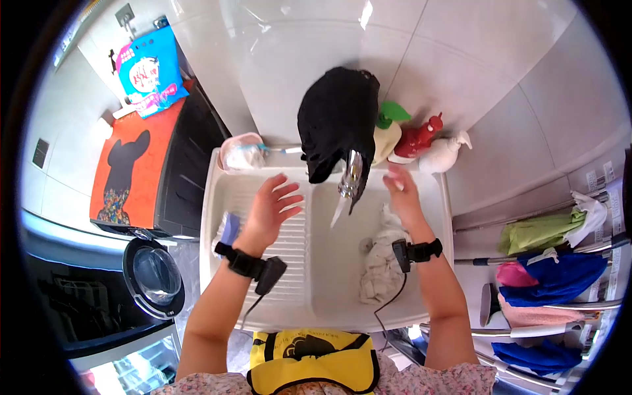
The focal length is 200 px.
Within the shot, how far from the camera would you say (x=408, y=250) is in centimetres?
38.2

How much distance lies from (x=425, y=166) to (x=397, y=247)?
1.037 ft

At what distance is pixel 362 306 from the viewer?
63.2 centimetres

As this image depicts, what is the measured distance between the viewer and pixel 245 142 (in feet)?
1.745

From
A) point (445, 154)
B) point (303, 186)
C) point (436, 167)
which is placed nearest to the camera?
point (445, 154)

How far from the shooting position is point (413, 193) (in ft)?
1.216

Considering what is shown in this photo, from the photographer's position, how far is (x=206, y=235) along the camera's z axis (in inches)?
20.02

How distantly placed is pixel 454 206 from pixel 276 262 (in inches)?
22.60

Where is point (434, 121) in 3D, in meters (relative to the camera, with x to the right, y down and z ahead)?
(0.227, -0.163, 0.385)

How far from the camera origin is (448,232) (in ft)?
1.880

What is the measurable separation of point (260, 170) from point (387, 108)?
0.375m

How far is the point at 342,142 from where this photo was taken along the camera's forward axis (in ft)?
0.760

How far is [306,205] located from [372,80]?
454mm

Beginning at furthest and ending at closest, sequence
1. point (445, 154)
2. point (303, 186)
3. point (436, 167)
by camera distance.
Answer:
point (303, 186) → point (436, 167) → point (445, 154)

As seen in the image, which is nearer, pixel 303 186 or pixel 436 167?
pixel 436 167

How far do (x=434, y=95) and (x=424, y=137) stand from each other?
111 mm

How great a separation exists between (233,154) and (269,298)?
1.385 feet

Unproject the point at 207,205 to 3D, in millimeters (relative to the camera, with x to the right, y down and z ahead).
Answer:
(-380, 34, 536)

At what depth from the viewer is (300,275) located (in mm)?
553

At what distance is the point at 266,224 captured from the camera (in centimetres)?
30.8

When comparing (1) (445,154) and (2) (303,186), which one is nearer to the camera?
(1) (445,154)

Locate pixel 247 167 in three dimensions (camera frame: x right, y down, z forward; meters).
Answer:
(-0.234, -0.076, 0.523)
